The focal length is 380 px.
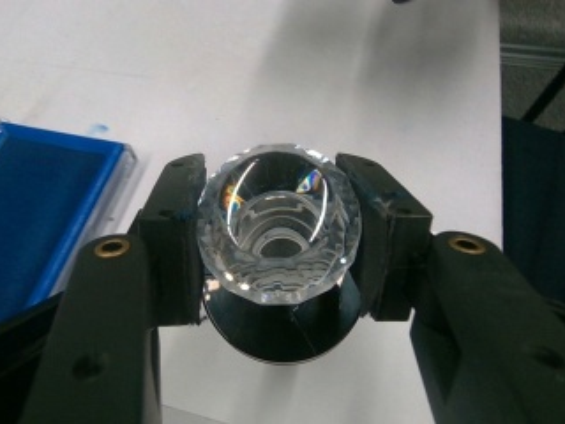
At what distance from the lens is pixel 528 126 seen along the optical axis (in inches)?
12.67

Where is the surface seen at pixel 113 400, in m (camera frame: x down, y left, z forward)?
(0.023, 0.021, 0.045)

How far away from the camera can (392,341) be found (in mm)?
168

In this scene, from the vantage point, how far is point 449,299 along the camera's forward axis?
0.229 ft

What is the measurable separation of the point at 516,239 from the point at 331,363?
0.171 meters

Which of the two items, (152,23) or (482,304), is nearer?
(482,304)

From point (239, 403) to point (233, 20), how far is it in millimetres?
243

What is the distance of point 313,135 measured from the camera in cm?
22.0

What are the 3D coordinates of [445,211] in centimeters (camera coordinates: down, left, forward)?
(0.0, -8.0, 19.6)

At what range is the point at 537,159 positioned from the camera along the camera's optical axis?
0.984 ft

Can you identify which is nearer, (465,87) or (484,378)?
(484,378)

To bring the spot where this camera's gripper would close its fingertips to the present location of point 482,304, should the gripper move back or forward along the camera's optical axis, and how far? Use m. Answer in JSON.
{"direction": "back", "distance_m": 0.044}

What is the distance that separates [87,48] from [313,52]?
0.524 ft

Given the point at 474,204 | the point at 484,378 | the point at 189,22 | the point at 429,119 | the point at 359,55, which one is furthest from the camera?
the point at 189,22

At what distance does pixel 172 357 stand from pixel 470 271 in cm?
13.5

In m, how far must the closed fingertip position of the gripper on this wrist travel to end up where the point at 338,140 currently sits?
0.121

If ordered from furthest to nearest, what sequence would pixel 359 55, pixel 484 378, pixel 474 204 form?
pixel 359 55, pixel 474 204, pixel 484 378

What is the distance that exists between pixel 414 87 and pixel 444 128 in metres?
0.033

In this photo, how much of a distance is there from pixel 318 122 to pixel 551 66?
120.2cm

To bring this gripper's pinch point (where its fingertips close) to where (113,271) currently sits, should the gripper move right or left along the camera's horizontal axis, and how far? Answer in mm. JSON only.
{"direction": "left", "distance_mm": 27}

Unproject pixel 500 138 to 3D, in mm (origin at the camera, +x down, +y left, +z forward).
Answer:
(-40, -117, 216)

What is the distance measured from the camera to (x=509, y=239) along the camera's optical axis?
0.862ft

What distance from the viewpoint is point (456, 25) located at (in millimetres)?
259

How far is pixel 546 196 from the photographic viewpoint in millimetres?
280

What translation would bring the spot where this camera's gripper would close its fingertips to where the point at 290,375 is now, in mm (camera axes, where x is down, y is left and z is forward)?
(73, -7, 54)

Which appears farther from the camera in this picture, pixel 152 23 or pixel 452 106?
pixel 152 23

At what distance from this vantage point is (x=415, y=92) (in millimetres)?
232
